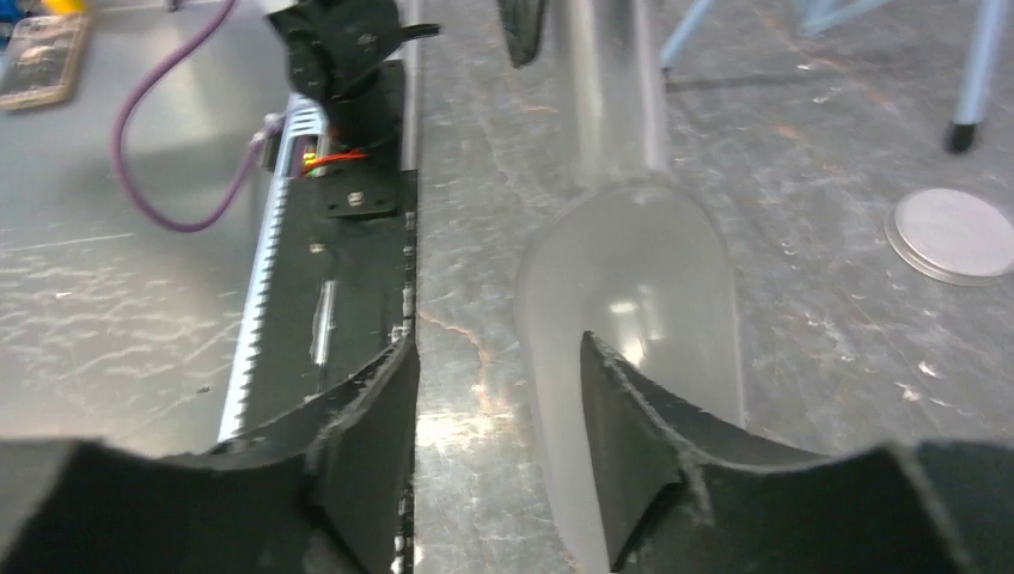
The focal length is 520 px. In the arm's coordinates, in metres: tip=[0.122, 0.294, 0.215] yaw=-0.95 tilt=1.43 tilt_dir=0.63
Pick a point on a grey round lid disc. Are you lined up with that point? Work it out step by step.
Grey round lid disc: pixel (948, 230)
Where the gripper would land if lowered vertically: (518, 484)
Gap right in the image ~ 0.330 m
Gap up in the image ~ 0.177 m
Image right, in the arm's axes = (cos(yaw), sin(yaw)) = (cos(-0.95), sin(-0.95)) = (0.582, -0.813)
Image up, in the arm's axes = (-sin(yaw), cos(yaw)) = (0.813, 0.582)
Move = gap right * image right + gap up * image up = 0.330 * (0.582, -0.813) + 0.177 * (0.813, 0.582) = (0.336, -0.165) m
New position = tip + move = (0.122, 0.294) + (0.336, -0.165) = (0.458, 0.129) m
Distance to move = sqrt(0.336**2 + (-0.165)**2) = 0.374 m
Lined up (within 0.02 m)? 0.374 >= 0.02, so no
